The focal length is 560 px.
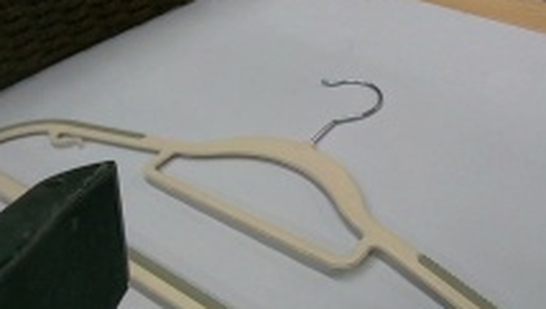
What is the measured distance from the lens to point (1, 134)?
408mm

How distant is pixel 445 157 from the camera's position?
323 millimetres

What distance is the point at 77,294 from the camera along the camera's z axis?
3.11 inches

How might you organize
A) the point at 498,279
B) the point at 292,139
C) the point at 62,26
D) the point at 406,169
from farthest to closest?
the point at 62,26, the point at 292,139, the point at 406,169, the point at 498,279

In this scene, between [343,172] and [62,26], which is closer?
[343,172]

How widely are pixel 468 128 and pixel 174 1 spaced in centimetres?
31.4

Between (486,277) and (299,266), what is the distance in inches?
3.54

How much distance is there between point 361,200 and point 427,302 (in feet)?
0.235

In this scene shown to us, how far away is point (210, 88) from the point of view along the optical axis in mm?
420

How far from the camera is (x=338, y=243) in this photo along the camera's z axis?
0.285 meters

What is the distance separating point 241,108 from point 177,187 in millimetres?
86

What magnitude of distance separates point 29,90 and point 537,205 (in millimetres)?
380

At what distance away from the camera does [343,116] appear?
37.0cm

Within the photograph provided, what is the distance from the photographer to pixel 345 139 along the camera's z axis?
1.149ft

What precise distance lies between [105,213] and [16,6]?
40.6 cm

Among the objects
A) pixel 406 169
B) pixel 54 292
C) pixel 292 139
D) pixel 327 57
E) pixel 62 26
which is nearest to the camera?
pixel 54 292

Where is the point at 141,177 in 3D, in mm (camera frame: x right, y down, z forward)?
(-80, 14, 351)

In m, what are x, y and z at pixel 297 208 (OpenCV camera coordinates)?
(0.014, 0.030, 0.309)

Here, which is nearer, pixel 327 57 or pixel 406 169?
pixel 406 169

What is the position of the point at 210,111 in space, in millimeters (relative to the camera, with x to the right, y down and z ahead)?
(-43, -31, 396)

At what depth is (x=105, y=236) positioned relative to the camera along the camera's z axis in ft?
0.286

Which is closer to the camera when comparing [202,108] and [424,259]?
[424,259]

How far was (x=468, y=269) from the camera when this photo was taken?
259 mm
